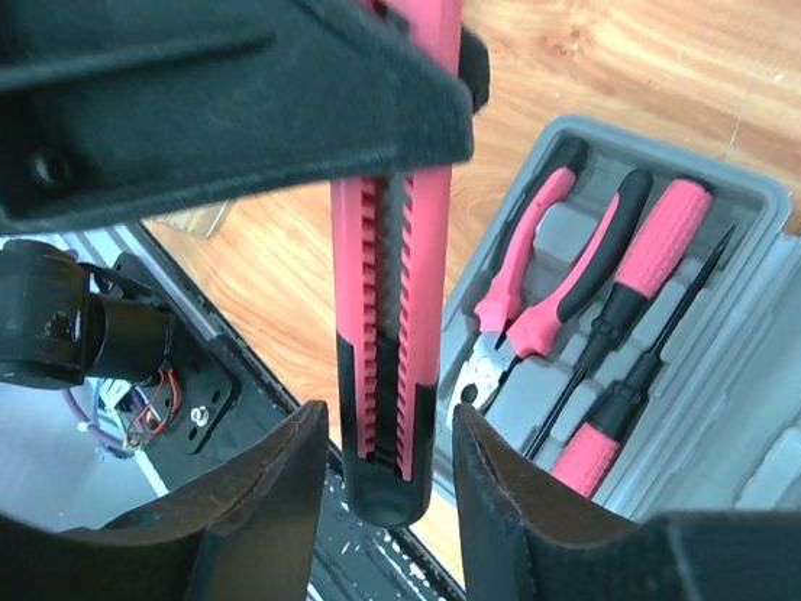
(1) is the case at pixel <759, 419> down or up from the pink-and-black screwdriver at pixel <667, 232> in the photo? one word answer
Solution: down
(2) Image-frame direction for moving the pink-and-black screwdriver at pixel <667, 232> into line with the gripper: left or right?
Solution: left
(3) Is the case at pixel <759, 419> to the right of the fingers? (yes/no)
Solution: yes
